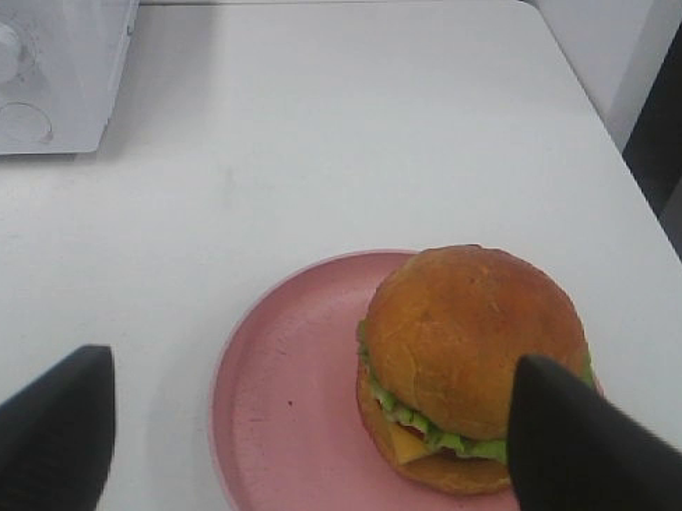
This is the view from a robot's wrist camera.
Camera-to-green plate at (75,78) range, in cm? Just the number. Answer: Green plate not found.
Point to a smooth pink plate, then give the depth in cm. Answer: (294,468), 36.4 cm
As seen in the photo, which lies farther from the camera: pixel (463,469) or pixel (85,236)? Answer: pixel (85,236)
